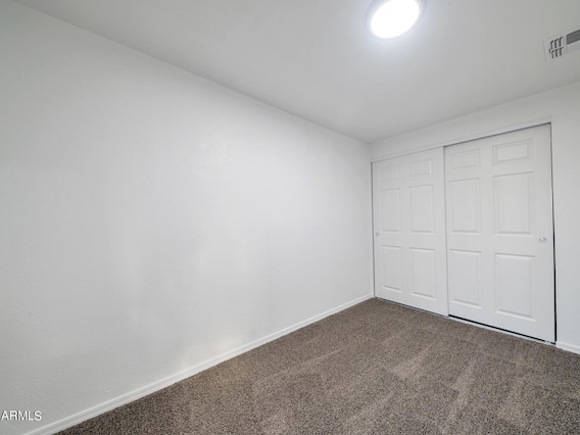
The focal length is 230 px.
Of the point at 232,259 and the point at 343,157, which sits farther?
the point at 343,157

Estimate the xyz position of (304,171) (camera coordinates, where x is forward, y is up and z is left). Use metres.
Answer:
(2.68, 0.55, -0.18)

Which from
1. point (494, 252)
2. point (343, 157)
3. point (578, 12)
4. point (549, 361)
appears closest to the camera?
point (578, 12)

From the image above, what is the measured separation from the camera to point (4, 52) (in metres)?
1.27

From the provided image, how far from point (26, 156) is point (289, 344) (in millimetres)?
2360

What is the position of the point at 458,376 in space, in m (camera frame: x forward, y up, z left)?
(1.71, -1.22, -1.30)

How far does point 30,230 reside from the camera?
132cm

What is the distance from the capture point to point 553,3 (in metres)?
1.22

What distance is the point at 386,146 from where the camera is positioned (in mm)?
3304

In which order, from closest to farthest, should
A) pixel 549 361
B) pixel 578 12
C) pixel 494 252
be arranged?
pixel 578 12
pixel 549 361
pixel 494 252

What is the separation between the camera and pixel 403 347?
83.1 inches

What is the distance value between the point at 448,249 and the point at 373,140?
6.00 ft

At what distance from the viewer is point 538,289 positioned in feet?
7.03

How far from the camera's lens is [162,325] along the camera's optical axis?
170cm

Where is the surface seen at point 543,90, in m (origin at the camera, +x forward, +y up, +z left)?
(2.06, 1.19, -2.38)

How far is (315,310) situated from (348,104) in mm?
2349

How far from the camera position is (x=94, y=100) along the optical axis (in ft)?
4.94

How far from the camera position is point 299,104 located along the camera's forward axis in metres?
2.36

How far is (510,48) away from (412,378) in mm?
2495

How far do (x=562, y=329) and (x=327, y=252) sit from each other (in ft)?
7.42

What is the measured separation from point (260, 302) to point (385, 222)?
7.18 ft

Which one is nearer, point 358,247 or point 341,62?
point 341,62
